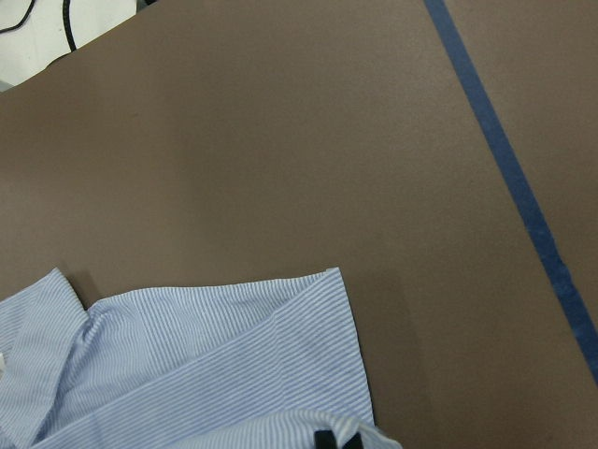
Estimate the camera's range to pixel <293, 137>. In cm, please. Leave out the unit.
27.4

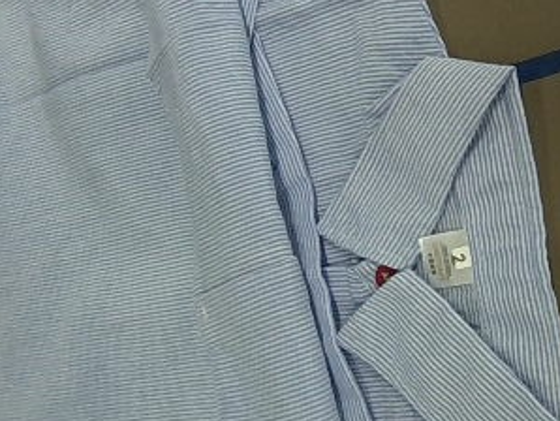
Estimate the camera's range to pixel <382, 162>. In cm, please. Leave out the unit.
42.2

